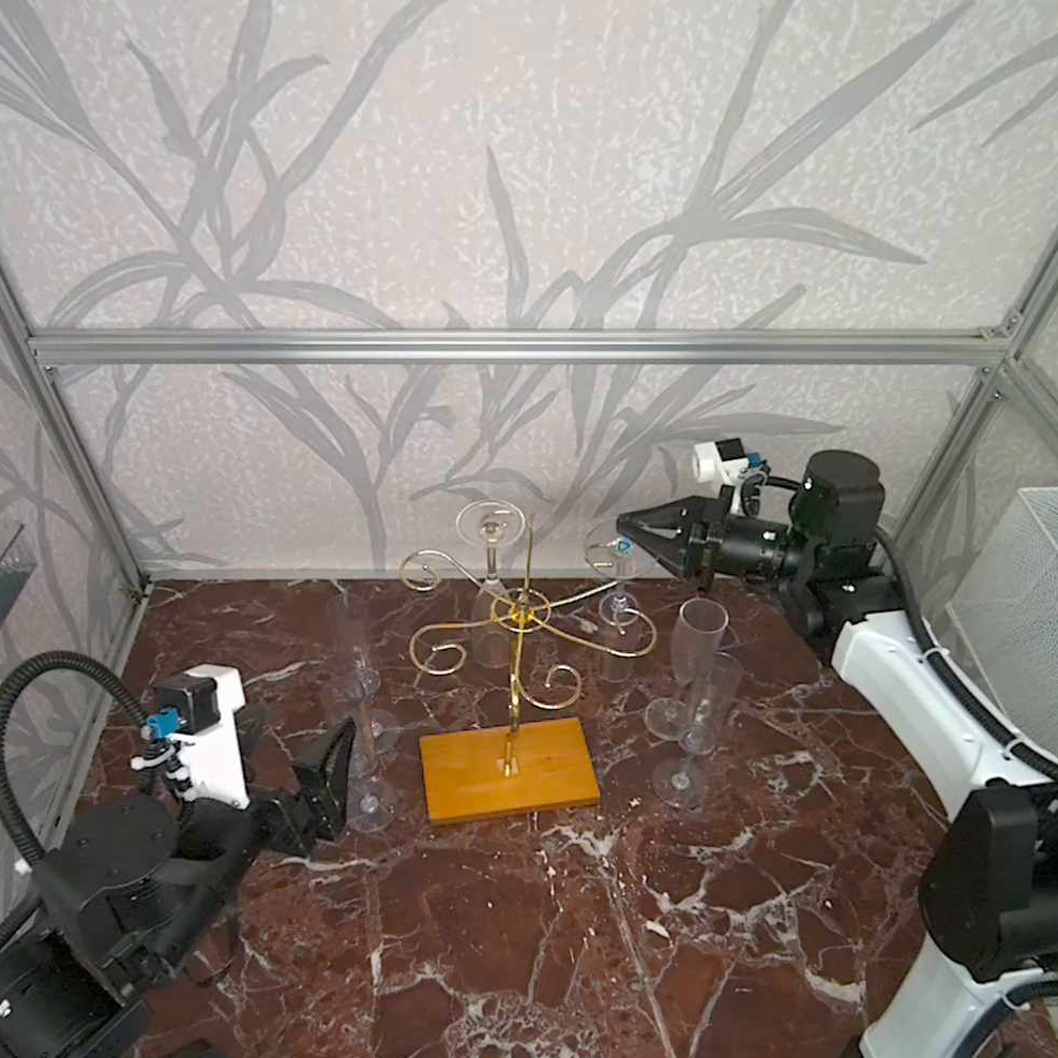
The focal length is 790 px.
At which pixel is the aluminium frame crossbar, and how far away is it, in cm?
(934, 345), 96.0 cm
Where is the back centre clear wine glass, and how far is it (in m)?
(489, 525), 0.812 m
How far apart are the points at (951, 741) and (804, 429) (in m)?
0.68
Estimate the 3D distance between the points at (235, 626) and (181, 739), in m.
0.72
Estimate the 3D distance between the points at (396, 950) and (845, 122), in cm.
99.4
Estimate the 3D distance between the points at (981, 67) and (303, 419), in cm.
82.7
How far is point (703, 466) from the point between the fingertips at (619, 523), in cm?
9.7
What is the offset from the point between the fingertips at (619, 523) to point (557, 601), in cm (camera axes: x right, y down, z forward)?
-6.1, 7.7, 0.1
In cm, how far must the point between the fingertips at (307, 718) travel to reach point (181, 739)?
13.5
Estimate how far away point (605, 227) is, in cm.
88.5
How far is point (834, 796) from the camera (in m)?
0.99
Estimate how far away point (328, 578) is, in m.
1.25
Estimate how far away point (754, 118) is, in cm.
80.6
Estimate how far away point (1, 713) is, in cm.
39.0
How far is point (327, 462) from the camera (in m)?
1.12
